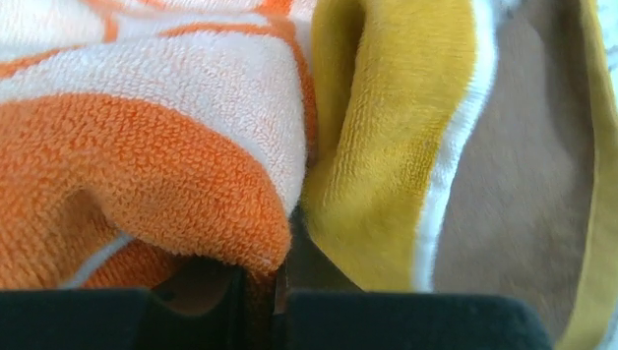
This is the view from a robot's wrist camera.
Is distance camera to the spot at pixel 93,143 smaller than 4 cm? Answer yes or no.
no

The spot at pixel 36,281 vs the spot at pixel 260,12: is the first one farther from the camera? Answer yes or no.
no

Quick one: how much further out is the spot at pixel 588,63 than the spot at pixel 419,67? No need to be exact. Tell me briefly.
Something like 13 cm.

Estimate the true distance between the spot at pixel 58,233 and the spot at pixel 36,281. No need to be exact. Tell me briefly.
Roughly 1 cm.

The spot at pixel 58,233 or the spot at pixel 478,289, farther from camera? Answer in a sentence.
The spot at pixel 478,289 is the more distant one.

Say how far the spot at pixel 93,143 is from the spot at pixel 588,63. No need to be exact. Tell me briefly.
Looks like 26 cm.

